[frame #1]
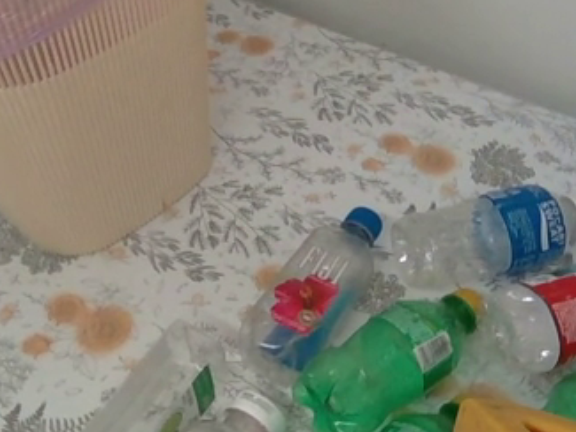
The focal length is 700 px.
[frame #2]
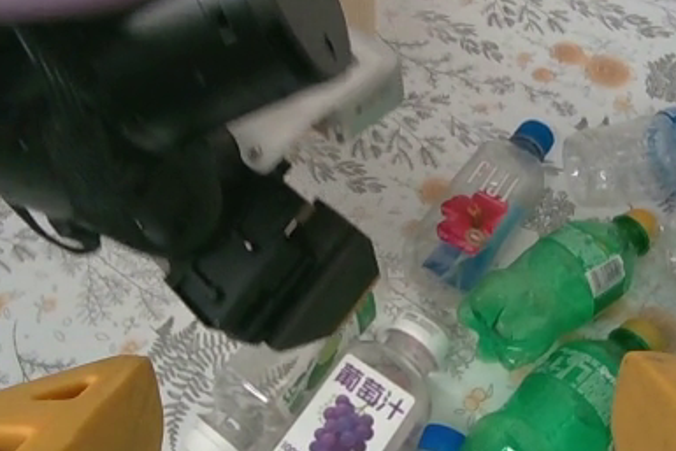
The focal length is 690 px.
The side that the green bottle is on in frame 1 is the right.
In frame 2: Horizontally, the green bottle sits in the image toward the right.
